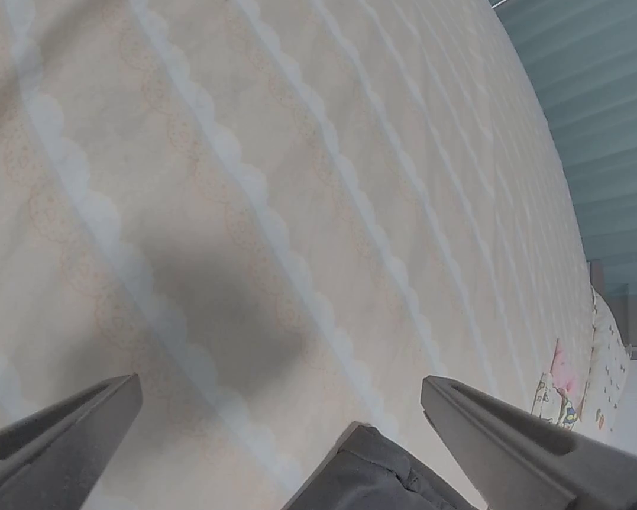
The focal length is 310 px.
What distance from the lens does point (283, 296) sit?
0.170 metres

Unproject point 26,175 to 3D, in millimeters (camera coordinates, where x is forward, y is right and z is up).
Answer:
(93, -123, 32)

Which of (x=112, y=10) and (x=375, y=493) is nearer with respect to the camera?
(x=112, y=10)

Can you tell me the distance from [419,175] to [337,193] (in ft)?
0.352

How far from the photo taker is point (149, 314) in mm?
124

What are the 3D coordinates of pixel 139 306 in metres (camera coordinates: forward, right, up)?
(0.122, -0.078, -0.024)

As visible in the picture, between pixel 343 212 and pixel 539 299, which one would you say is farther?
pixel 539 299

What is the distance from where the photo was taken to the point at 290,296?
0.568ft

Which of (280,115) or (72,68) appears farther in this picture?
(280,115)

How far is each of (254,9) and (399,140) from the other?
0.158m

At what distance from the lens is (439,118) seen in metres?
0.314

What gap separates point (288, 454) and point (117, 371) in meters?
0.108

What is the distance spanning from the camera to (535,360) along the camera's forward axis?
468 mm

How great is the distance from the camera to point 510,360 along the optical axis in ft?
1.261

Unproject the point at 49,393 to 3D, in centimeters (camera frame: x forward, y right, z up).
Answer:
(9.3, -10.8, -6.0)

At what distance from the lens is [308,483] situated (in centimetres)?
16.9

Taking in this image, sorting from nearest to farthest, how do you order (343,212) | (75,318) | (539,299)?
(75,318) < (343,212) < (539,299)

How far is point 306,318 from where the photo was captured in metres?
0.179

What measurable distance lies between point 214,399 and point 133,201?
0.339 feet

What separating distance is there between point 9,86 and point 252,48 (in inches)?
5.66

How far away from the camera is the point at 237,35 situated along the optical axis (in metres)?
0.165

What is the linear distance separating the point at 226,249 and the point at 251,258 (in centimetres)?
1.5

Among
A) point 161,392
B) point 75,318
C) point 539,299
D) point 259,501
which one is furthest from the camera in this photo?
point 539,299
